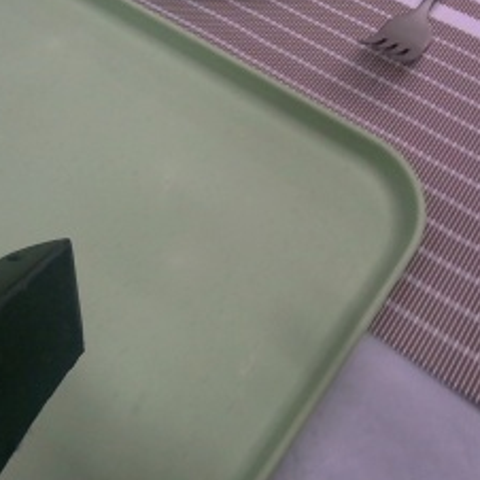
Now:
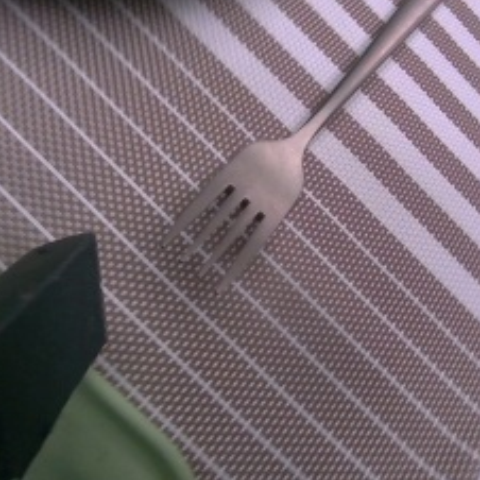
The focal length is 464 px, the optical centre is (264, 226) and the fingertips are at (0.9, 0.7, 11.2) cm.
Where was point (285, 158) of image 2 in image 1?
[415, 21]
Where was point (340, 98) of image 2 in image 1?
out of view
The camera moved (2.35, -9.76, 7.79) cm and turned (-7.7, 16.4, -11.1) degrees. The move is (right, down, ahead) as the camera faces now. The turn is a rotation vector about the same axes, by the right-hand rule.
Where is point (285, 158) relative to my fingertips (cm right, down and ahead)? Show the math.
Same point in image 1: (415, 21)
Lens distortion: small
Without the rotation = (415, 21) rotated by (7.7, -16.4, 11.1) degrees = (325, -21)
Parallax in y = -21 - 158 = -179 px
Pixels from centre = -21 - 226 = -247 px
Depth = (focal length * move down - pixels from centre * move ahead) / parallax = (464 * (-9.76) - (-247) * 7.79) / (-179) = (-4528.64 - (-1924.13)) / (-179) = -2604.51 / (-179) = 14.6 cm
Right of the camera = (x - centre x) * depth / focal length = (285 - 264) * 14.6 / 464 = 0.7 cm
Down from the camera = (y - centre y) * depth / focal length = (158 - 226) * 14.6 / 464 = -2.1 cm
Offset = (right, down, depth) - fingertips = (0.7, -2.1, 14.6) - (0.9, 0.7, 11.2) = (-0.2, -2.8, 3.4) cm
Between the fingers? no
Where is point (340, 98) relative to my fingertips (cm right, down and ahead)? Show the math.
Same point in image 1: out of view, so can't triangulate
Depth ≈ 15.6 cm
Right of the camera = (x - centre x) * depth / focal length = (340 - 264) * 15.6 / 464 = 2.6 cm
Down from the camera = (y - centre y) * depth / focal length = (98 - 226) * 15.6 / 464 = -4.3 cm
Offset = (right, down, depth) - fingertips = (2.6, -4.3, 15.6) - (0.9, 0.7, 11.2) = (1.7, -5.0, 4.4) cm
Between the fingers? no
